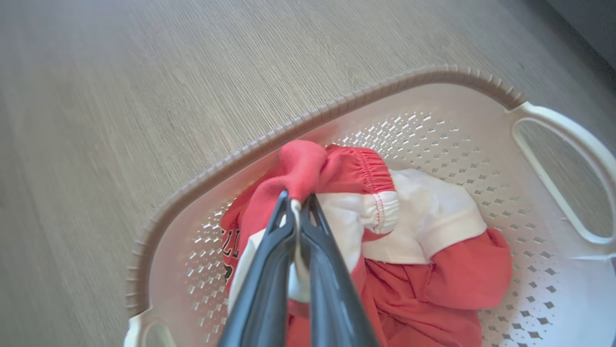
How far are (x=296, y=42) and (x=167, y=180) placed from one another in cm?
27.2

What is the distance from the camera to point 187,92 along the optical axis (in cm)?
34.2

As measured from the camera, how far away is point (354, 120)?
0.178 m

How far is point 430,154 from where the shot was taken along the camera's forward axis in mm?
236

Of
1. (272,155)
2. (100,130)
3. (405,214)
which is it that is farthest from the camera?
(100,130)

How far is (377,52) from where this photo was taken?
1.127 feet

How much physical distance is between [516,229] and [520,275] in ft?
0.146

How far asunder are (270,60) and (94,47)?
0.294 m

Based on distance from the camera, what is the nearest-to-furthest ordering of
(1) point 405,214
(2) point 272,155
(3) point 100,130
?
(2) point 272,155 < (1) point 405,214 < (3) point 100,130

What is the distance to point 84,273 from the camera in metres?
0.296

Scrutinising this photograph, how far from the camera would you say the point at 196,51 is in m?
0.356

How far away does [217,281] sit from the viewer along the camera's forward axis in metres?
0.203

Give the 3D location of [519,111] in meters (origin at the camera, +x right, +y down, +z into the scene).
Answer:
(0.146, -0.037, 0.153)

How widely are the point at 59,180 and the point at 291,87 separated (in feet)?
1.184

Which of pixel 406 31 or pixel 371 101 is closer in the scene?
pixel 371 101

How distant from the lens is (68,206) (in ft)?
1.034

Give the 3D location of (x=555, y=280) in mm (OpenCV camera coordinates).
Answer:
(194, 89, 168)

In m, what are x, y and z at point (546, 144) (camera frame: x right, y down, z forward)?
(0.329, -0.028, 0.301)

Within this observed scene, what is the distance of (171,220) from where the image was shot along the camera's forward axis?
151 mm

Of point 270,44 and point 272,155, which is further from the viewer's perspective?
point 270,44

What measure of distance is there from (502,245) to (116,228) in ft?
1.443

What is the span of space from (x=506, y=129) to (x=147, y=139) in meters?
0.406

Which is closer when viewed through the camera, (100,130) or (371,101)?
(371,101)
